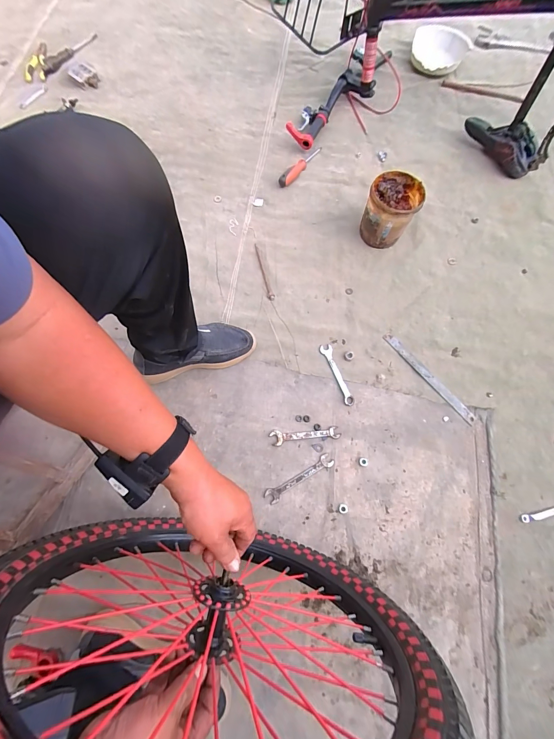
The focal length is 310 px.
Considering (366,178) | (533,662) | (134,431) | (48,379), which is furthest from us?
(366,178)

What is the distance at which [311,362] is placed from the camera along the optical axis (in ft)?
2.38

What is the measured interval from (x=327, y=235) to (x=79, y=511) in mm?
858

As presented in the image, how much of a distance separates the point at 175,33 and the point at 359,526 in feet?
5.55

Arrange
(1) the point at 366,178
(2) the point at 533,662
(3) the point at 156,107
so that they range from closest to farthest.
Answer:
1. (2) the point at 533,662
2. (1) the point at 366,178
3. (3) the point at 156,107

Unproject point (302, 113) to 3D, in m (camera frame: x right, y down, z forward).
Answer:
(0.078, -0.778, 0.931)

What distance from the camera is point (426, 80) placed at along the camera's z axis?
3.087 ft

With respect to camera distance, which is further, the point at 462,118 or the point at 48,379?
the point at 462,118

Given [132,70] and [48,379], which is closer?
[48,379]

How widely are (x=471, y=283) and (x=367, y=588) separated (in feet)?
2.36

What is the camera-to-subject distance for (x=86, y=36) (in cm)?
107.1

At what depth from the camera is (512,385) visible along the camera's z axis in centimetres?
69.0

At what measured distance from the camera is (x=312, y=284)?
31.18 inches

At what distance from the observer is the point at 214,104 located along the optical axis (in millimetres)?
977

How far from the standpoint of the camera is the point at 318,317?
759 millimetres

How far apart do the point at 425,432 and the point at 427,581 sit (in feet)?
0.92

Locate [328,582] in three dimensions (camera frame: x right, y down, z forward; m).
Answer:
(0.080, 0.333, 0.478)

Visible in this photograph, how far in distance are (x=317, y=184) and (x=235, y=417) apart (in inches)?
27.58

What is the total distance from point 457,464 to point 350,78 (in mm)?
1095

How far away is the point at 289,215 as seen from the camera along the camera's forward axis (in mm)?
849

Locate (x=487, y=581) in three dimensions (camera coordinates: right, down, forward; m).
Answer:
(0.400, 0.402, 0.580)

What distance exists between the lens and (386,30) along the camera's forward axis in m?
0.97

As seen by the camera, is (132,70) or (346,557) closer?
(346,557)
